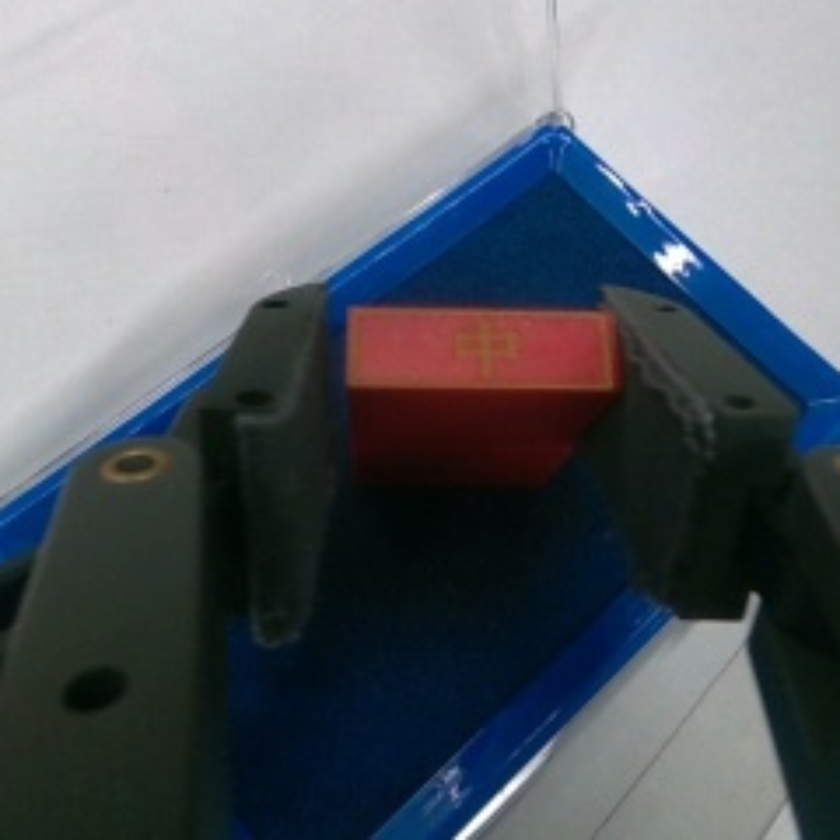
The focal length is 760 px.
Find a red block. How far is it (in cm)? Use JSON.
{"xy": [481, 397], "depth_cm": 8.2}
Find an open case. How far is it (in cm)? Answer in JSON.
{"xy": [456, 593], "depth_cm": 12.2}
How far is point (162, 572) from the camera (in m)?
0.059
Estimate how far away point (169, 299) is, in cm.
15.4
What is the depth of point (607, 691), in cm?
13.0
